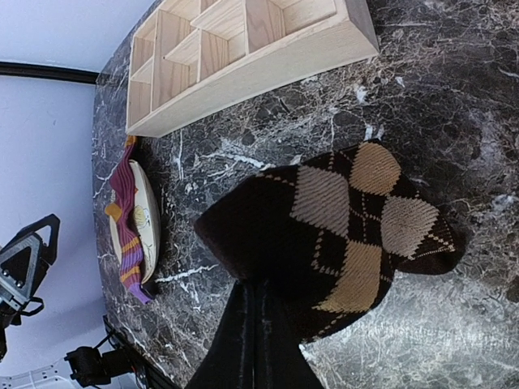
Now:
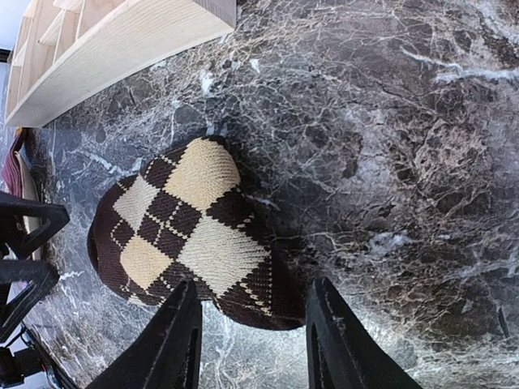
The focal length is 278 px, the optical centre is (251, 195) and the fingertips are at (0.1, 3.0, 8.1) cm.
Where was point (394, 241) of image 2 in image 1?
[507, 200]
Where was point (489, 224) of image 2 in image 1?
out of view
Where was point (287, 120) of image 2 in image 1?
[430, 121]
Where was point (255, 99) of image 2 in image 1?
[403, 106]
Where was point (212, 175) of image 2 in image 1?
[386, 166]
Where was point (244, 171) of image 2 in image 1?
[400, 159]
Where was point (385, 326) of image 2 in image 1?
[506, 266]
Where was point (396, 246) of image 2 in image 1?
[509, 204]
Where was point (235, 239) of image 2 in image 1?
[418, 205]
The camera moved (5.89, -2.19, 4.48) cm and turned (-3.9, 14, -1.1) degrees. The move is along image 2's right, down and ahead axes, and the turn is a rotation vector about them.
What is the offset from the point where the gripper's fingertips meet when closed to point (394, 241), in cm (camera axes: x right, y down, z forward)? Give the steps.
Same point in image 1: (507, 200)
Lens distortion: large, but it mostly cancels out here
With the camera's turn undone = (507, 200) rotated by (3.9, -14, 1.1) degrees = (403, 185)
Shift in y = 185 - 241 = -56 px
Pixels from centre = 185 - 195 = -10 px
Depth = (focal length × move down - pixels from centre × move ahead) / shift = (278 × (-2.19) - (-10) × 4.48) / (-56) = (-608.82 - (-44.8)) / (-56) = -564.02 / (-56) = 10.1 cm
Right of the camera ≈ 5.8 cm
Down from the camera ≈ 1.9 cm
From the fingertips = (right, down, depth) - fingertips = (5.8, 1.9, 10.1) - (0.1, 3.0, 8.1) = (5.7, -1.1, 2.0) cm
Between the fingers? no
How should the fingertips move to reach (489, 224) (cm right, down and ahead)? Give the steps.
Same point in image 1: out of view, so can't triangulate
Depth by eye ≈ 8.0 cm
Right of the camera ≈ 9.2 cm
Down from the camera ≈ 1.1 cm
From the fingertips = (right, down, depth) - fingertips = (9.2, 1.1, 8.0) - (0.1, 3.0, 8.1) = (9.1, -1.9, -0.1) cm
Between the fingers? no
